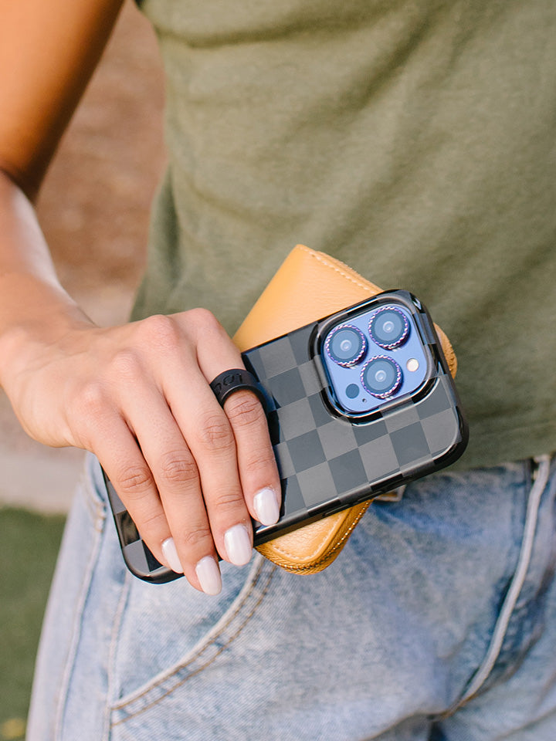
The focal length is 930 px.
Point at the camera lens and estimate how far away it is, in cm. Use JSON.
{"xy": [381, 377], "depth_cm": 38.5}
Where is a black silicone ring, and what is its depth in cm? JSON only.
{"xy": [235, 384], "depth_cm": 36.2}
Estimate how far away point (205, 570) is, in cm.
35.9
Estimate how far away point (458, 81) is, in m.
0.395
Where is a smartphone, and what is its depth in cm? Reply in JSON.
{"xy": [343, 414], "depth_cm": 38.5}
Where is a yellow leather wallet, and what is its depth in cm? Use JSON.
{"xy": [296, 309], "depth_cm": 40.5}
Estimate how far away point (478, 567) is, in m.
0.431
